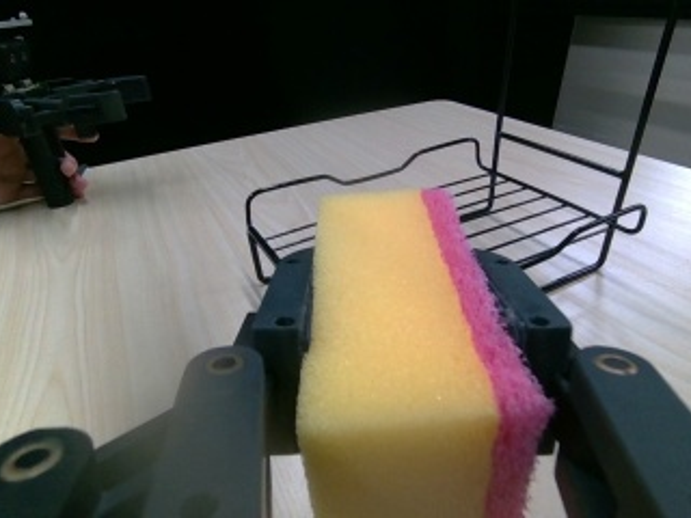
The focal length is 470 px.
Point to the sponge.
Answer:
[404,357]

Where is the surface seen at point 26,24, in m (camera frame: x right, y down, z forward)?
(-0.275, -0.203, 0.407)

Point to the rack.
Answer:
(463, 203)

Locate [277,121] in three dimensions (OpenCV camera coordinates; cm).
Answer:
(-13.7, -27.8, 95.2)

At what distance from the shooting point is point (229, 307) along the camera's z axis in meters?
0.291

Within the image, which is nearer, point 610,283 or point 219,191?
point 610,283

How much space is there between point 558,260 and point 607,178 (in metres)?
0.165

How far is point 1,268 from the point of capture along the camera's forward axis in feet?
1.174

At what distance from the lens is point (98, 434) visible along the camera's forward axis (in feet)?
0.704

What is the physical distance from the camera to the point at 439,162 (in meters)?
0.483

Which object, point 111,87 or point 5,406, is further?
point 111,87

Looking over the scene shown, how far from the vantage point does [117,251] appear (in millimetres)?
368

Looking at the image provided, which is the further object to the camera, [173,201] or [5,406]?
[173,201]

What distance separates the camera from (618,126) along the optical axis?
4.469ft

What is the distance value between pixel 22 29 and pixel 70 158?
0.370 feet

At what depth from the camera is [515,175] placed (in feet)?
1.435

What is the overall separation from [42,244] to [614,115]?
58.53 inches

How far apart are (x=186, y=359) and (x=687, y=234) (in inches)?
13.47

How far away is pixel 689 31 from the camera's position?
112.8 cm
